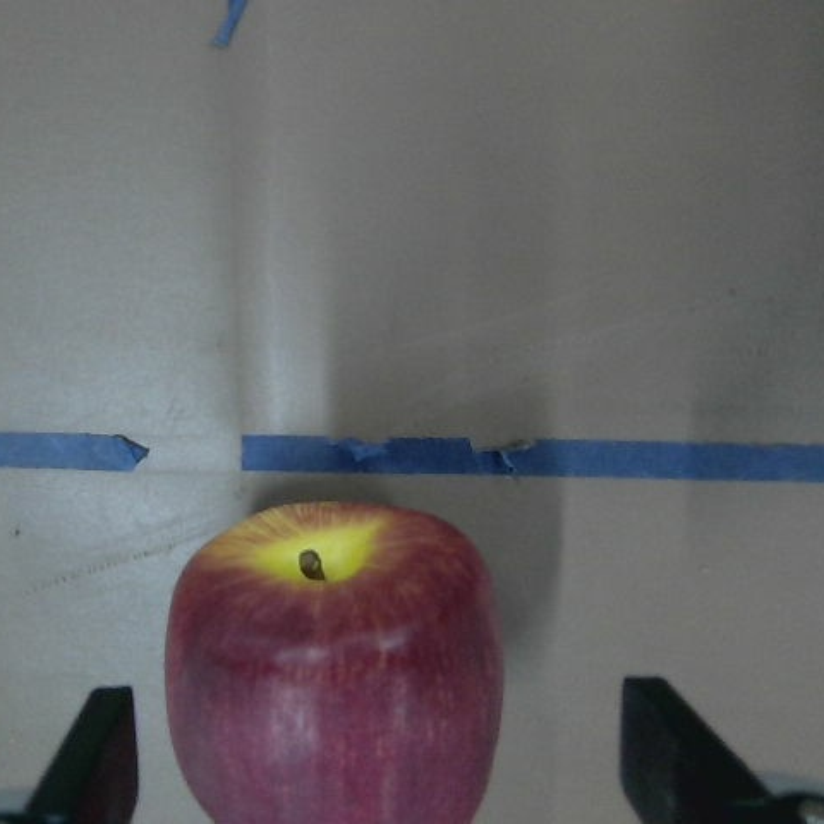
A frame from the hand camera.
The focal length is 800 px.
Point the gripper at the apple: going by the camera picture, up or down?
up
Side offset from my fingertips to the apple (inches)?
0.3 inches left
What's the z-distance of the apple from the camera (inches)?
5.9 inches
